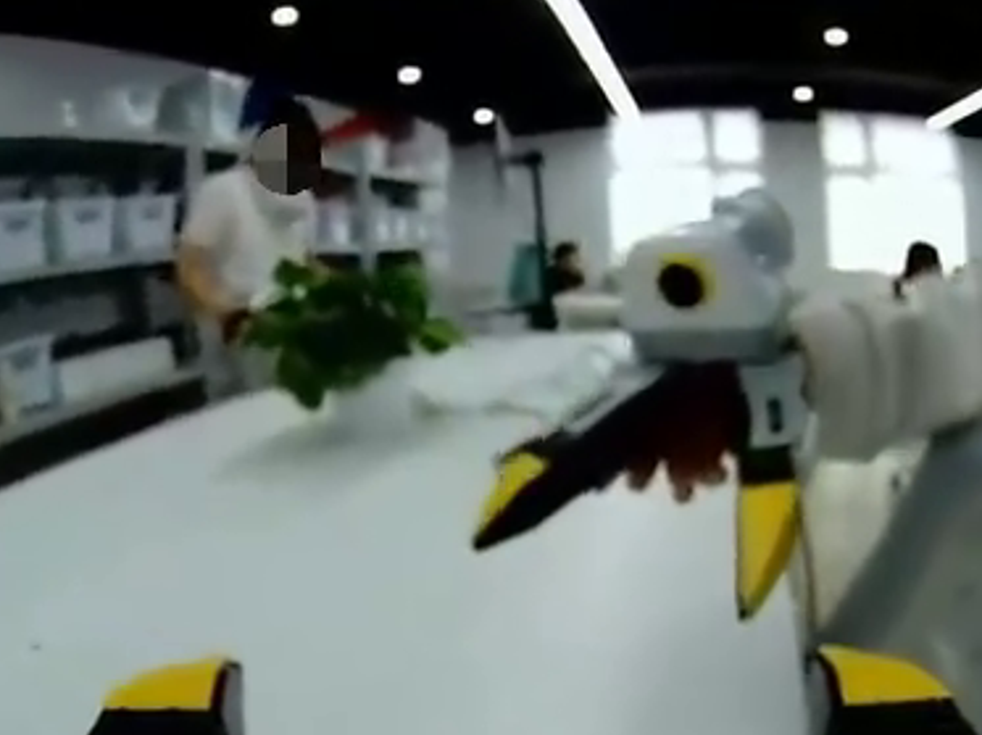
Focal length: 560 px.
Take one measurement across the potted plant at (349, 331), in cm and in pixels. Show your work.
Actual span ≈ 26.1 cm
Edge pixels: (301, 402), (394, 267)
Apparent span = √((394 - 301)² + (402 - 267)²) = 164 px
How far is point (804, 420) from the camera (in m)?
0.230
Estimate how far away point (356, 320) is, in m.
0.808
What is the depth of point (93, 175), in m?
1.946
